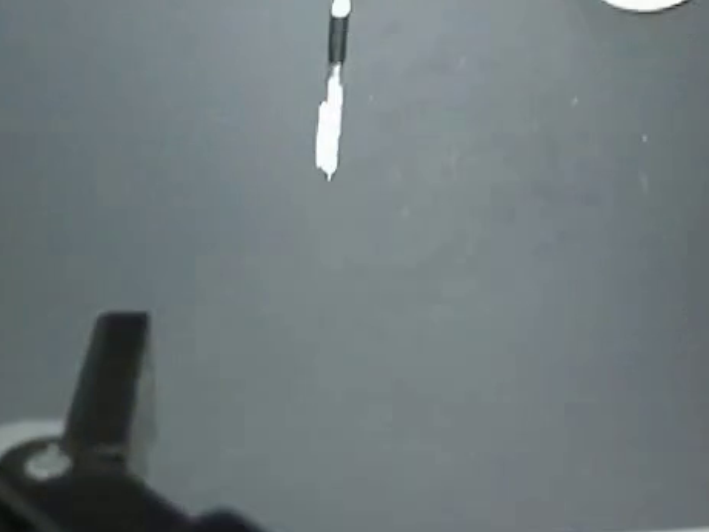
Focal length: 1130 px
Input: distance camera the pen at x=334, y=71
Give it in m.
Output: 0.760 metres
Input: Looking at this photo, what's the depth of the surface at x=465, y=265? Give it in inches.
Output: 32.6 inches
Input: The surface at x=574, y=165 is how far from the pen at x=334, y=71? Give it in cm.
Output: 18.0 centimetres
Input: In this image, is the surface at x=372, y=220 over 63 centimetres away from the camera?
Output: yes
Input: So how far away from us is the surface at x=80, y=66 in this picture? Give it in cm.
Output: 75.1 centimetres
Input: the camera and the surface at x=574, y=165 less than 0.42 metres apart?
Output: no
